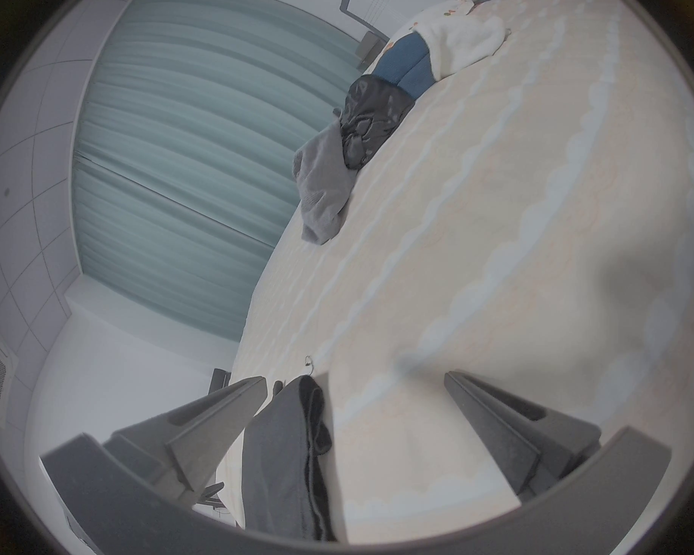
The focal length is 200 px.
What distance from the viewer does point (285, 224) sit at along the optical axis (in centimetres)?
157.1

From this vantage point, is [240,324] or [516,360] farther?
[240,324]

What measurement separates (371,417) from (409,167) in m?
0.246

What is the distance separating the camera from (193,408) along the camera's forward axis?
48 mm

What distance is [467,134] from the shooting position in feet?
0.446

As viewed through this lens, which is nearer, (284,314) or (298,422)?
(298,422)

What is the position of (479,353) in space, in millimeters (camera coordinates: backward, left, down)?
(-80, -64, 37)

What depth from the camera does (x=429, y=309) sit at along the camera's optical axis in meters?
0.116

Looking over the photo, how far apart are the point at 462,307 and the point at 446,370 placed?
3.5 cm

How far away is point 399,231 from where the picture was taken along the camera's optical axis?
0.573ft

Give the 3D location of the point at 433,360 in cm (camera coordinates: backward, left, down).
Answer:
(-9.9, -4.9, 4.7)

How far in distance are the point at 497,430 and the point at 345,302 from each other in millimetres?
173

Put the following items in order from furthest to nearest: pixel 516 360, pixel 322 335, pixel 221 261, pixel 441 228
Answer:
pixel 221 261
pixel 322 335
pixel 441 228
pixel 516 360

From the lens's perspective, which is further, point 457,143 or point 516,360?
point 457,143

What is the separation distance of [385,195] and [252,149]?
1455 millimetres

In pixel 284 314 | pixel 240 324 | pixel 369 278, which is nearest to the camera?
pixel 369 278

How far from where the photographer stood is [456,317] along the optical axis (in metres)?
0.098

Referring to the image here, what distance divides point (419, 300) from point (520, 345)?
0.224 feet

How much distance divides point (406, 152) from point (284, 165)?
1366 millimetres

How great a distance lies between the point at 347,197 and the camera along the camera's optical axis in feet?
1.089

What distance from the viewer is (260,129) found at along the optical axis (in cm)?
110.6

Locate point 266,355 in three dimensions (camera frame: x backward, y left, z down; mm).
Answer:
(-421, 189, 181)

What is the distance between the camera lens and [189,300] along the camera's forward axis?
73.40 inches
